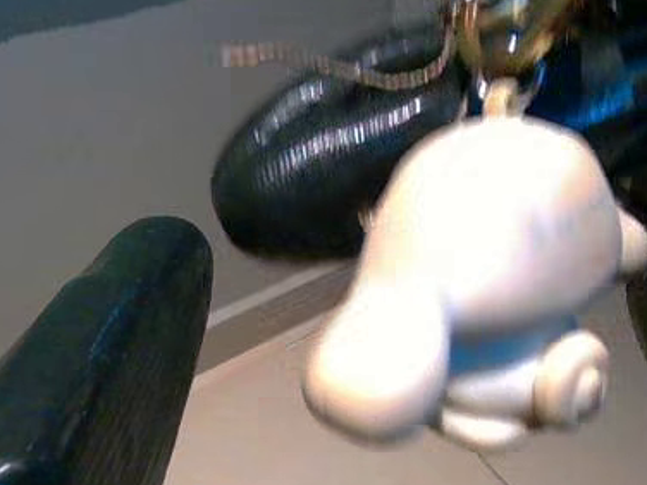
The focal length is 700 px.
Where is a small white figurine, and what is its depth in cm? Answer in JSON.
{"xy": [499, 231], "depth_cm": 7.7}
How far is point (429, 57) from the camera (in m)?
0.10
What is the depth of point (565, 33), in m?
0.10
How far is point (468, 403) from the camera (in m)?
0.08
